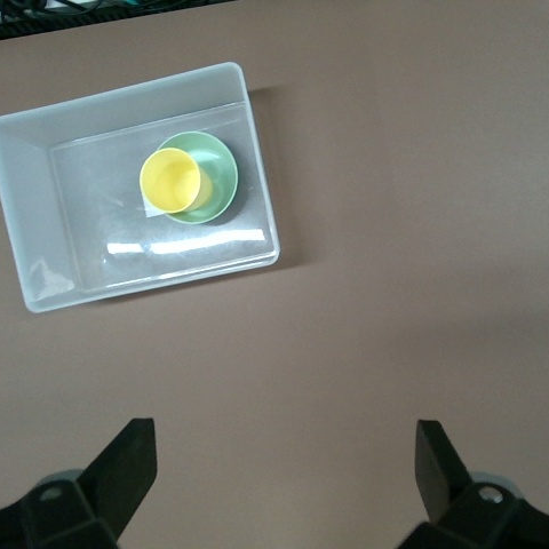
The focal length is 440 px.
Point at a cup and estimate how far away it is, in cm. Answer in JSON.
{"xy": [174, 183], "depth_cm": 57.4}
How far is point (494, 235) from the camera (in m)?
0.61
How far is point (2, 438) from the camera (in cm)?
65.4
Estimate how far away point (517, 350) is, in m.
0.61
